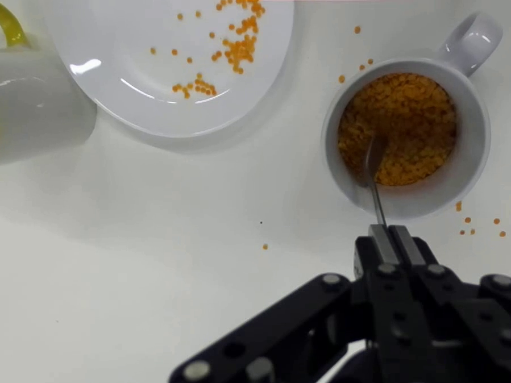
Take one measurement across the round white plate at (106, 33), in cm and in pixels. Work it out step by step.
Real size ≈ 16.7 cm
Edge pixels: (67, 68), (280, 68)
Size in pixels = 280 - 67 = 213 px
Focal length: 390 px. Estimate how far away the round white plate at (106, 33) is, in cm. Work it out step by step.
Distance from the camera = focal length × real size / size in pixels = 390 × 16.7 / 213 = 30.6 cm
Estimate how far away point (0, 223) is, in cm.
37.5
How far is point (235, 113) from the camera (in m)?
0.298
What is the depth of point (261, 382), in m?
0.084
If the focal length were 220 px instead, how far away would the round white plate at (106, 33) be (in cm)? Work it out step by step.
Distance from the camera = focal length × real size / size in pixels = 220 × 16.7 / 213 = 17.2 cm
